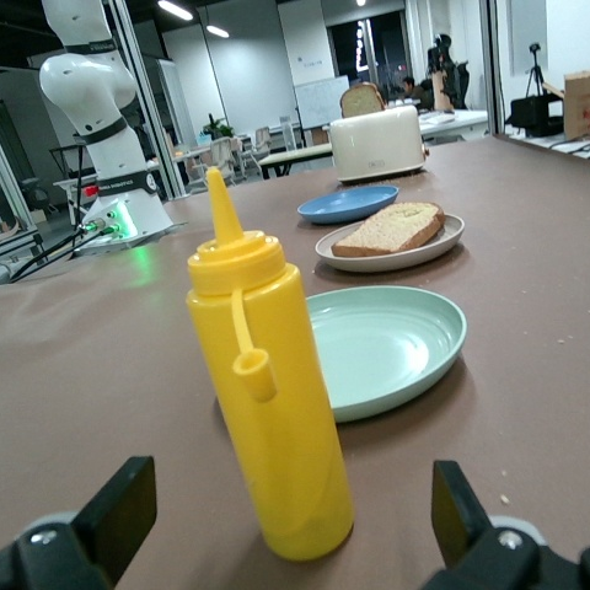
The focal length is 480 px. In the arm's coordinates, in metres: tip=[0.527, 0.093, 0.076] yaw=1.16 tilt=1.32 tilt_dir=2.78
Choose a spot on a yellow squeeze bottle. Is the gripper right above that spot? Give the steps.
Yellow squeeze bottle: at (290, 433)
Where the gripper would land: (299, 470)
Error right in the image: about -0.007 m
Error up in the image: about 0.033 m
Image right, in the arm's axes = (cos(yaw), sin(yaw)) = (cos(1.16), sin(1.16)) = (0.399, 0.917)
Image up, in the arm's axes = (-sin(yaw), cos(yaw)) = (-0.917, 0.399)
Move = error right * image right + error up * image up = -0.007 * (0.399, 0.917) + 0.033 * (-0.917, 0.399) = (-0.033, 0.007) m
Goal = tip + move = (0.527, 0.093) + (-0.033, 0.007) = (0.494, 0.100) m
Length of the move = sqrt((-0.033)^2 + 0.007^2) = 0.034 m
Lined up (within 0.02 m)? 0.034 >= 0.02, so no
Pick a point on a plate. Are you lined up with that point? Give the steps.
Plate: at (389, 341)
Where the gripper would land: (299, 470)
Error right in the image: about 0.048 m
Error up in the image: about 0.230 m
Image right, in the arm's axes = (cos(yaw), sin(yaw)) = (cos(1.16), sin(1.16)) = (0.399, 0.917)
Image up, in the arm's axes = (-sin(yaw), cos(yaw)) = (-0.917, 0.399)
Move = error right * image right + error up * image up = 0.048 * (0.399, 0.917) + 0.230 * (-0.917, 0.399) = (-0.192, 0.136) m
Goal = tip + move = (0.527, 0.093) + (-0.192, 0.136) = (0.335, 0.229) m
Length of the move = sqrt((-0.192)^2 + 0.136^2) = 0.235 m
Lined up (within 0.02 m)? 0.235 >= 0.02, so no
